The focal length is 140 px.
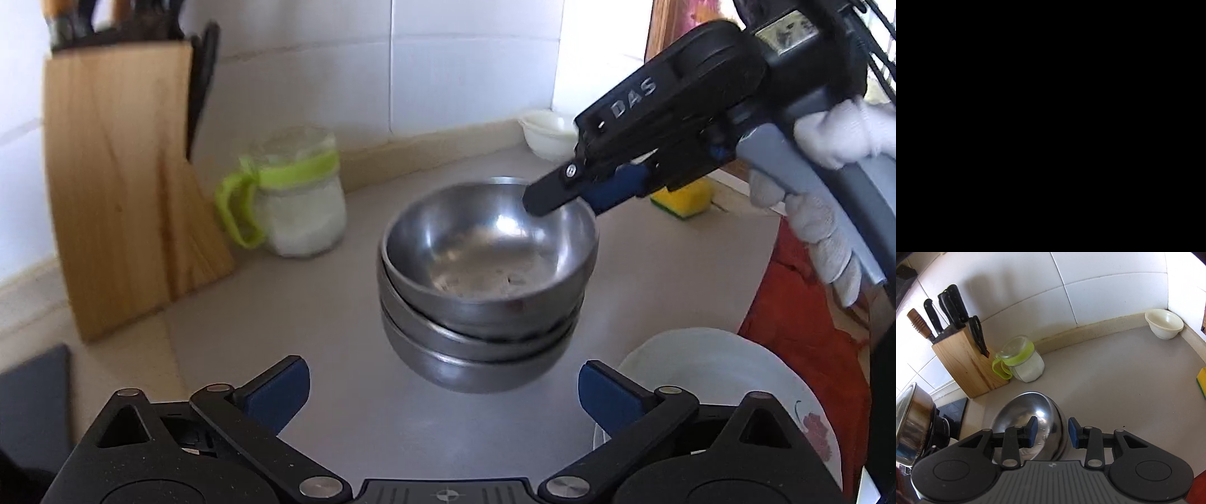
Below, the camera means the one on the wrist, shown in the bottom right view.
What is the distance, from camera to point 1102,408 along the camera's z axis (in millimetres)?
250

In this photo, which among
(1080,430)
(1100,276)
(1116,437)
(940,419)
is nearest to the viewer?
(1116,437)

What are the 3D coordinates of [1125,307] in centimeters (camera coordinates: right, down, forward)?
(19.8, -21.8, 31.5)

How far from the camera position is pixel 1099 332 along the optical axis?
36.5 centimetres

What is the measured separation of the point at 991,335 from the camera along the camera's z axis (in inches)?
14.20

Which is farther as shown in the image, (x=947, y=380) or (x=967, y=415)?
(x=947, y=380)

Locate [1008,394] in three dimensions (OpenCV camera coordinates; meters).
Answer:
(-0.117, 0.020, 0.365)

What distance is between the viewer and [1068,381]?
320 mm

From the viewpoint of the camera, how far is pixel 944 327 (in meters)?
0.273

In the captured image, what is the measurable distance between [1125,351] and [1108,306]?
128 millimetres

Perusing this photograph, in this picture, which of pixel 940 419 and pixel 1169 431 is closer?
pixel 1169 431

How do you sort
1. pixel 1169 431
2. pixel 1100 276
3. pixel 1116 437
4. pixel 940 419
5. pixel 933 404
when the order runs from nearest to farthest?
pixel 1116 437 → pixel 1169 431 → pixel 1100 276 → pixel 933 404 → pixel 940 419

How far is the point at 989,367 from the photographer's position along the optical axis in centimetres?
33.7

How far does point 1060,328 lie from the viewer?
14.48 inches

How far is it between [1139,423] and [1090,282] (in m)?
0.319

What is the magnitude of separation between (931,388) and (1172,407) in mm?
844

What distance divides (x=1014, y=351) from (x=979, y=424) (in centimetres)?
21.5

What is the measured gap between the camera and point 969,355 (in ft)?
0.973

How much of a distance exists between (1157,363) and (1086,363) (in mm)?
169

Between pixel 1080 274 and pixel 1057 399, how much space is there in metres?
0.294

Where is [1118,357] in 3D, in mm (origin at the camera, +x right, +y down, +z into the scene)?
(152, -68, 308)

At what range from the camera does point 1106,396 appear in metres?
0.262

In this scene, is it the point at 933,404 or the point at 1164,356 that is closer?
the point at 1164,356
